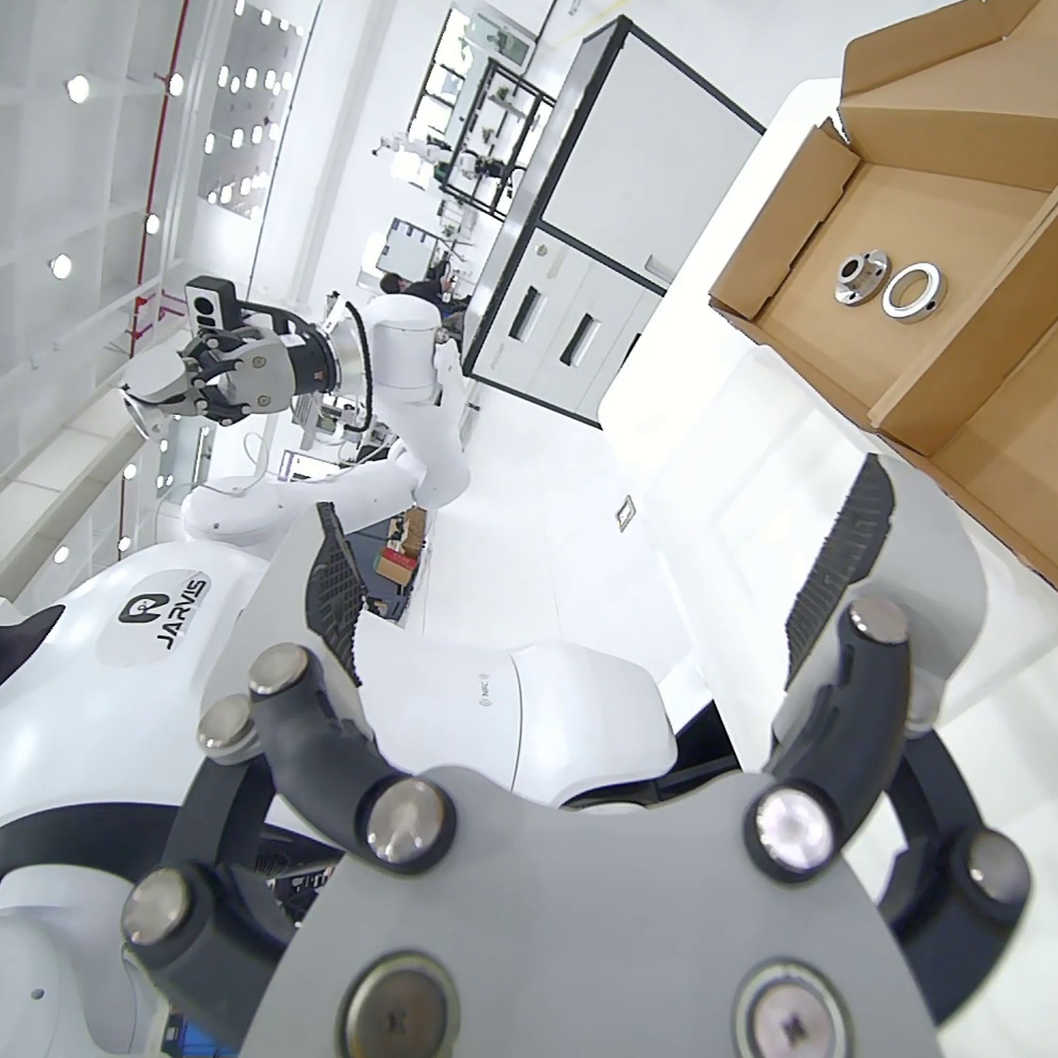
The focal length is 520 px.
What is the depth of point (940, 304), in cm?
40.6
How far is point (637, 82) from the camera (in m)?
0.893
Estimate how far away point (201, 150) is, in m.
4.955
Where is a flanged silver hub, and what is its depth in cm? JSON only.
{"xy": [862, 277], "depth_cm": 47.8}
